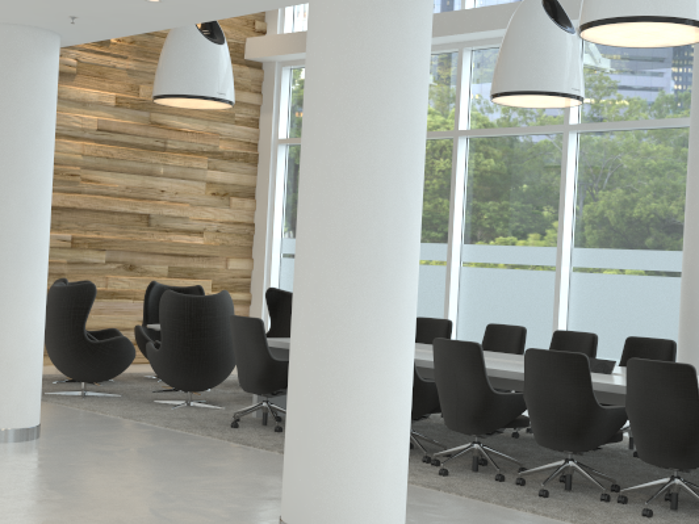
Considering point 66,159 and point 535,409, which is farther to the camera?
point 66,159

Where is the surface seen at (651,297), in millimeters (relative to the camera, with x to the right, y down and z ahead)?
(3264, 385, 12690)

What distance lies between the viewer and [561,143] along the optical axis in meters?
13.6

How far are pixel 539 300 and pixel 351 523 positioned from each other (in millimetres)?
8220

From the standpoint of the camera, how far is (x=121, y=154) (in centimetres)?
1508

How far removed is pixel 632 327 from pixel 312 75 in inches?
306

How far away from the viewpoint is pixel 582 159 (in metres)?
13.4

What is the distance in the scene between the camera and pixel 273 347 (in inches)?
424

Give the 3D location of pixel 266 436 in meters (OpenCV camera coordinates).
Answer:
(-0.68, 1.43, 9.52)

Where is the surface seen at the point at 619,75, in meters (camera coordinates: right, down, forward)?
(3.01, -2.08, 13.08)

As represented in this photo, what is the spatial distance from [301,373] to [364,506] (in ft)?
2.42

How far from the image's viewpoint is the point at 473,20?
13.8m

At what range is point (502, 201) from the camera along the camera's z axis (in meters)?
14.1

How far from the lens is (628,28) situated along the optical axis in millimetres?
7615

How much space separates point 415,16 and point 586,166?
7776 mm

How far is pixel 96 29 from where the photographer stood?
28.3 feet

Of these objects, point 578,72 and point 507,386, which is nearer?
point 507,386

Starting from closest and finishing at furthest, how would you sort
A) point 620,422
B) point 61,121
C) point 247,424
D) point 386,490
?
point 386,490
point 620,422
point 247,424
point 61,121

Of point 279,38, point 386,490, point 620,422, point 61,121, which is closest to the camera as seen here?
point 386,490

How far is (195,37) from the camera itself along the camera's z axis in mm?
12079

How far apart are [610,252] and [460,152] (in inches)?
95.0

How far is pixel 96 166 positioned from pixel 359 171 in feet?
31.7

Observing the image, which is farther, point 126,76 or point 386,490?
point 126,76
